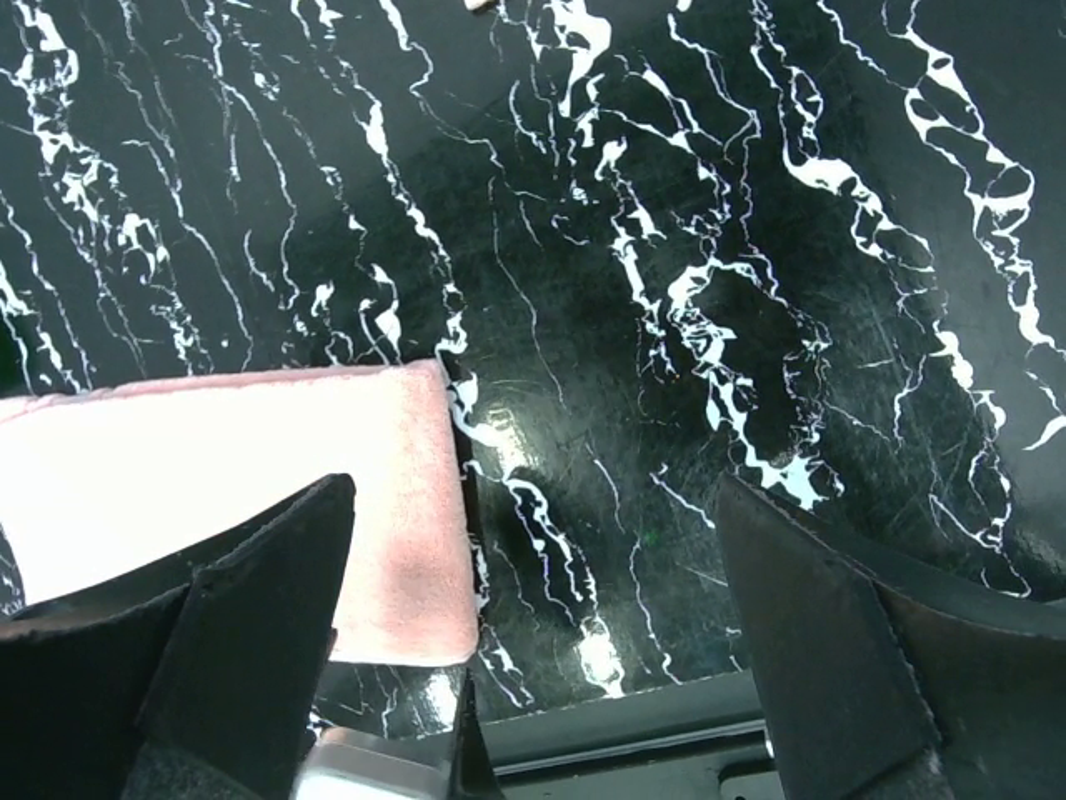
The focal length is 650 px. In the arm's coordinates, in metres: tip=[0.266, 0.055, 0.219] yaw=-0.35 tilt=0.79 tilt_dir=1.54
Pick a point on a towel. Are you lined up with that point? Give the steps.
Towel: pixel (124, 475)
Where the gripper would land if it went straight down: (657, 393)
Gap right in the image ≈ -0.352 m
Gap up in the image ≈ -0.062 m
Image right, in the arm's axes = (cos(yaw), sin(yaw)) = (cos(-0.35), sin(-0.35)) = (0.939, -0.343)
Image up, in the arm's axes = (-sin(yaw), cos(yaw)) = (0.343, 0.939)
Move = gap right × image right + gap up × image up = -0.352 × (0.939, -0.343) + (-0.062) × (0.343, 0.939) = (-0.352, 0.063) m
Goal = tip + move = (0.266, 0.055) + (-0.352, 0.063) = (-0.086, 0.118) m
Distance to move = √((-0.352)² + 0.063²) = 0.358 m
Lined up (within 0.02 m)? 0.358 ≥ 0.02, so no
